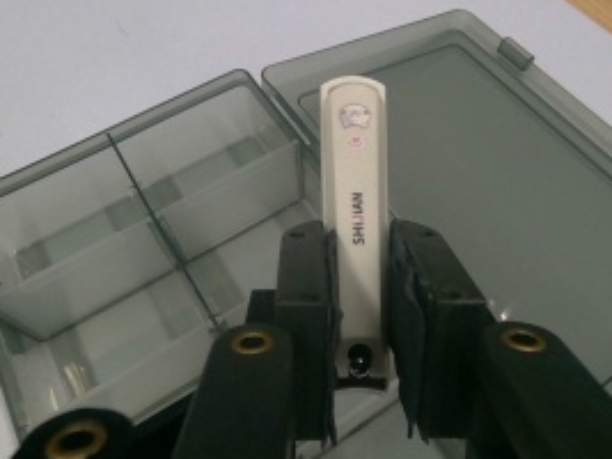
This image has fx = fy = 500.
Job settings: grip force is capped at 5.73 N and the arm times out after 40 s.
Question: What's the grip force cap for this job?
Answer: The grip force cap is 5.73 N.

Question: how far away is the spot at pixel (237,207) from the camera in this shot
Answer: 208 mm

Question: The spot at pixel (542,453) vs the organizer box @ (173,255), which is nearer the lens?
Answer: the spot at pixel (542,453)

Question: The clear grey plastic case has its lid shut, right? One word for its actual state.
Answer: Open

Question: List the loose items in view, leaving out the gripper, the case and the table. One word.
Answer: Clipper

Question: Let me know whether the spot at pixel (152,393) is farther from the camera than 230 mm.
Answer: no

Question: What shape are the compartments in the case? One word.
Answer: Rectangular

